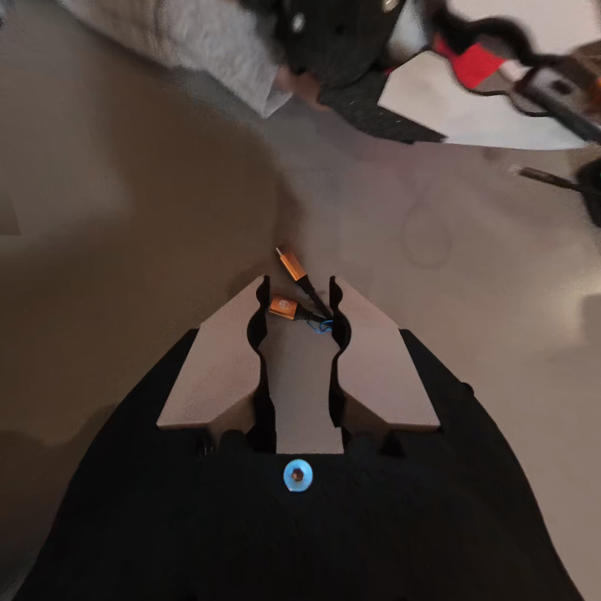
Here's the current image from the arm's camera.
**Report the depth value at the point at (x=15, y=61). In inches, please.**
approximately 6.1 in

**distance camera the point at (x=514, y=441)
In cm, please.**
approximately 21.4 cm

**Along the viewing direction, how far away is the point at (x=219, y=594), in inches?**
approximately 1.5 in

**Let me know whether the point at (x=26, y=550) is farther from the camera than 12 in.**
no

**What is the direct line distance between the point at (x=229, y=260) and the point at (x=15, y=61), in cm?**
approximately 17.4 cm

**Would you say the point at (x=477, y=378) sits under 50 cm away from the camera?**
yes

